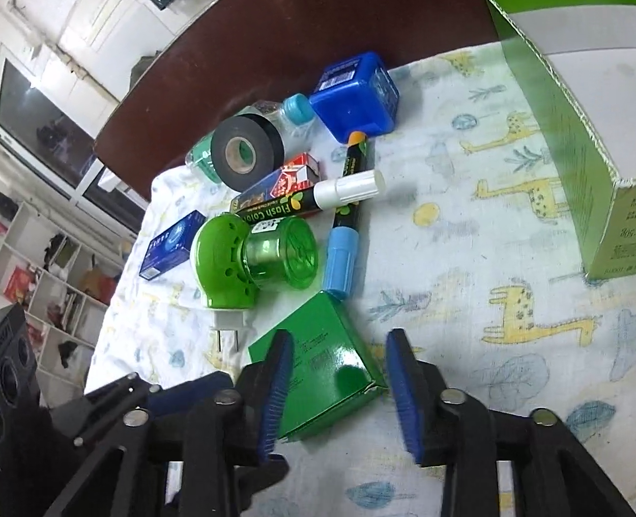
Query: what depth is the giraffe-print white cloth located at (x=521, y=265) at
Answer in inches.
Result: 5.0
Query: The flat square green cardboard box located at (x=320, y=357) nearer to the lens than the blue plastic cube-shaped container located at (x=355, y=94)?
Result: Yes
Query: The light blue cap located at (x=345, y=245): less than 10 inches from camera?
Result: Yes
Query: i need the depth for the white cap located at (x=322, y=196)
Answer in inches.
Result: 7.3
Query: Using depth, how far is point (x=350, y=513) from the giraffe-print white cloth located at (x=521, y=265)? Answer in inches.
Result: 5.7
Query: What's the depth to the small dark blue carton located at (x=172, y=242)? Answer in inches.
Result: 12.9
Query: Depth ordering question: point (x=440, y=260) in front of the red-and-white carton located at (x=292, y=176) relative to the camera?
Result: Yes
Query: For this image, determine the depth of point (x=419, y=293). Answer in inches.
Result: 6.0
